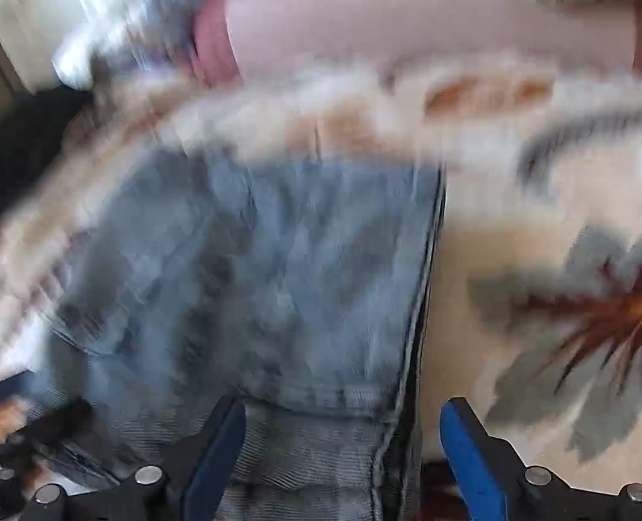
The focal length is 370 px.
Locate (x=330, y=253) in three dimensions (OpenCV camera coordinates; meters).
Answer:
(0.004, -0.003, 0.157)

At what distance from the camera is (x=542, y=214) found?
0.666 ft

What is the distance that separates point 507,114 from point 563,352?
0.782 ft

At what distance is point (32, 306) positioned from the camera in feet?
0.909

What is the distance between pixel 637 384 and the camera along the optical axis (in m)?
0.118

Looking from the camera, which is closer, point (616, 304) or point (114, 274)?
point (616, 304)

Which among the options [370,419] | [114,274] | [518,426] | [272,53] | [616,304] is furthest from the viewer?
[272,53]

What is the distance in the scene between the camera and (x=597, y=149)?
23.2 cm

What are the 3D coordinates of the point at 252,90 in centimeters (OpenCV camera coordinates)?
(-9.6, -24.0, 47.3)

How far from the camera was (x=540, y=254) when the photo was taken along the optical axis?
0.184 metres

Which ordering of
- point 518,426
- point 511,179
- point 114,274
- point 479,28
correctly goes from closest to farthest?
point 518,426
point 114,274
point 511,179
point 479,28

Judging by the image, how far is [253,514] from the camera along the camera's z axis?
0.108 metres

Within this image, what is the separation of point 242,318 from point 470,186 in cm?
17.5

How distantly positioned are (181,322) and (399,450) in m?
0.103

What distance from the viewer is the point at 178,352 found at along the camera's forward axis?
143 mm

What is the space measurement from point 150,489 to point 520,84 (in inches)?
17.71

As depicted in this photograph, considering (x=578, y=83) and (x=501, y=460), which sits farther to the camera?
(x=578, y=83)

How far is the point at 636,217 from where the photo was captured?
17.8 cm

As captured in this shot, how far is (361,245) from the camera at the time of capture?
6.15 inches

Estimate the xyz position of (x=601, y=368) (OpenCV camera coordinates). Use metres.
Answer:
(0.131, 0.047, 0.131)

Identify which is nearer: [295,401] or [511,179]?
[295,401]

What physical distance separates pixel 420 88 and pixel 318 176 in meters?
0.251

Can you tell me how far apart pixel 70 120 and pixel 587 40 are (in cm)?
92.3
